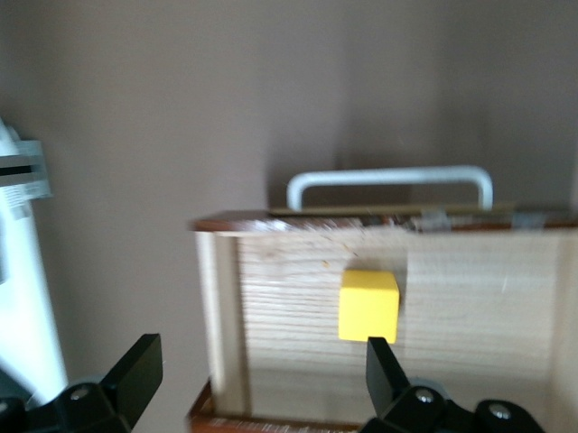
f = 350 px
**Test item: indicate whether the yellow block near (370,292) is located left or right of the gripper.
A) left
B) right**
B

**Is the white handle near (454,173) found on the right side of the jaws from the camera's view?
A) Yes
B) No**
A

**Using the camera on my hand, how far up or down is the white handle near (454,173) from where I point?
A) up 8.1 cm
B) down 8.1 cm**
A

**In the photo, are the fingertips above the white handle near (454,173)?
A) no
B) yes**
A

